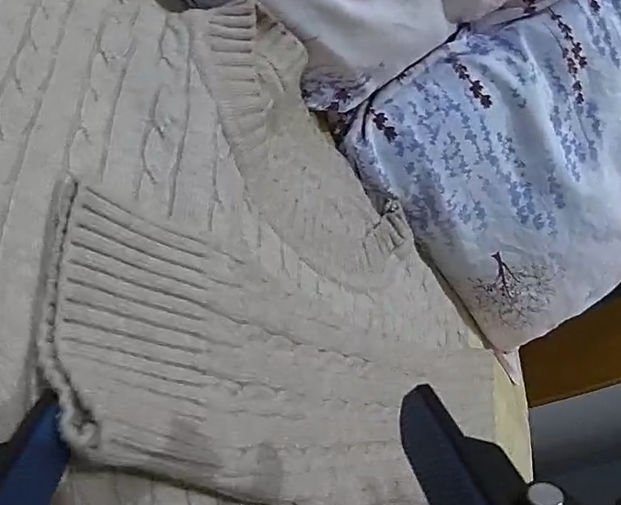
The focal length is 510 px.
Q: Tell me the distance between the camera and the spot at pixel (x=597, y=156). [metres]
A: 0.351 m, roughly.
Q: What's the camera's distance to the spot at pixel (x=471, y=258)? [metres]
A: The spot at pixel (x=471, y=258) sits about 0.386 m away.
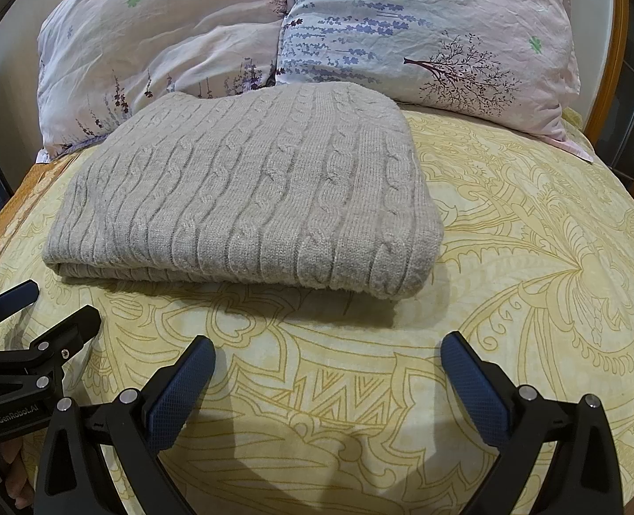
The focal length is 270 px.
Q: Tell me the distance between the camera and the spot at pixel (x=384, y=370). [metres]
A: 0.105 m, roughly.
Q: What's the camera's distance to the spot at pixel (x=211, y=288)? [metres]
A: The spot at pixel (x=211, y=288) sits about 0.141 m away.
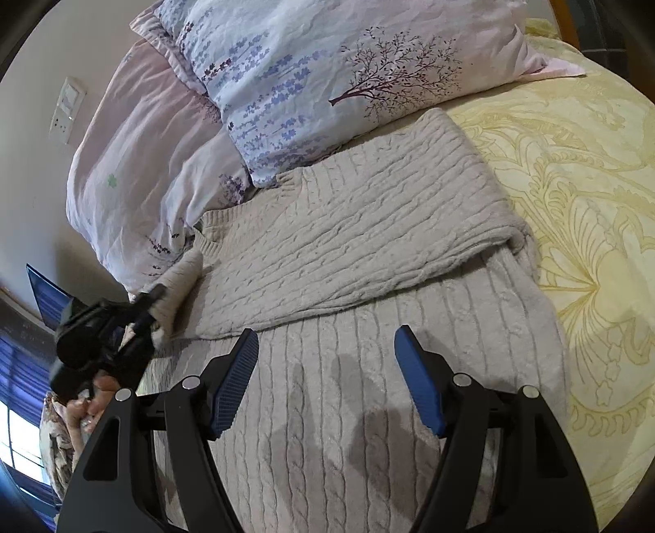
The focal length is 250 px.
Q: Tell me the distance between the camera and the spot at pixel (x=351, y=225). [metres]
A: 0.184 m, roughly.
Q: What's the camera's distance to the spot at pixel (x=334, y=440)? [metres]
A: The spot at pixel (x=334, y=440) sits about 0.122 m away.
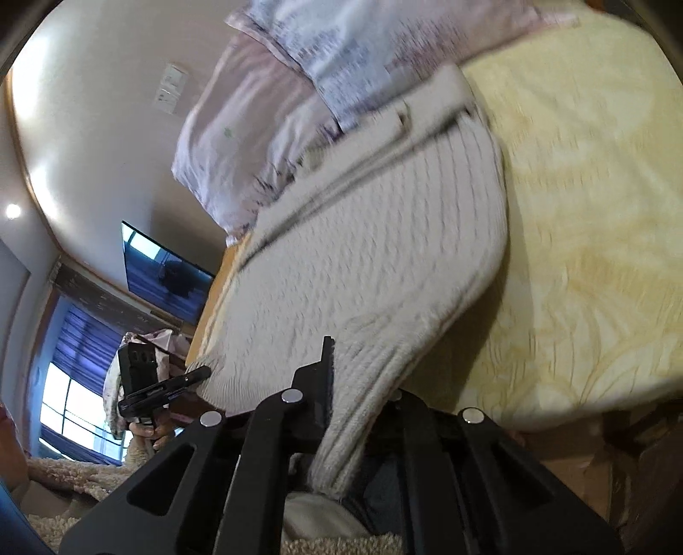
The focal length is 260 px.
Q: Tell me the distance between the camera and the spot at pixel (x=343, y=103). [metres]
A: 0.386 m, roughly.
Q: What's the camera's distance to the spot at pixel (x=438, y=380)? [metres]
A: The spot at pixel (x=438, y=380) sits about 0.133 m away.
